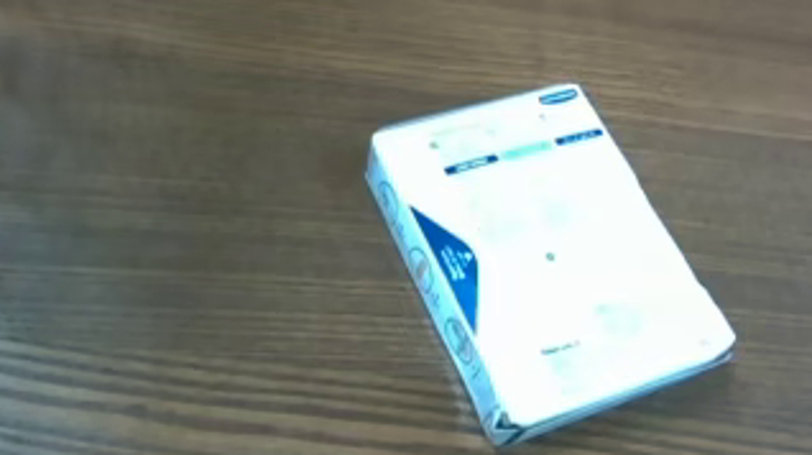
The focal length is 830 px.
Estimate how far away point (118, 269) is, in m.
0.27
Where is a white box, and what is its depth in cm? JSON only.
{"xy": [575, 313], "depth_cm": 24.9}
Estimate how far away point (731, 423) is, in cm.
26.3
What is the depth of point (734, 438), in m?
0.26
